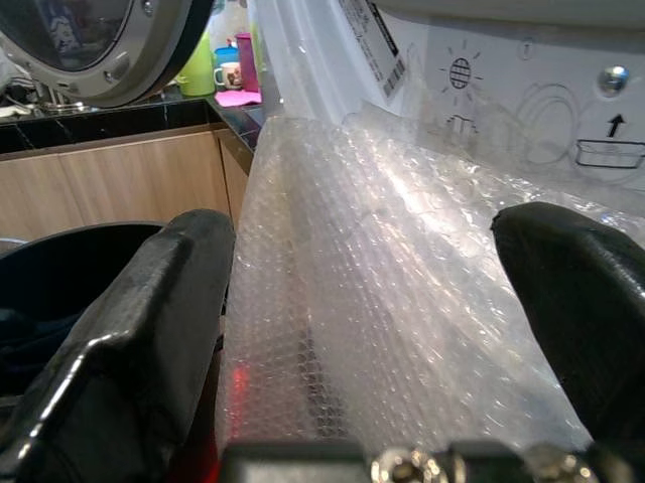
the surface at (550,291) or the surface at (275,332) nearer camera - The surface at (550,291)
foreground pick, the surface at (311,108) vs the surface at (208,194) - The surface at (311,108)
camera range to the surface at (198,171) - 128.5 centimeters
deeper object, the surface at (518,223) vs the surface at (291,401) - The surface at (291,401)
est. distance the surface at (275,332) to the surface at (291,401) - 4.9 centimeters
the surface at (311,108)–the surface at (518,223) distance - 16.1 centimeters
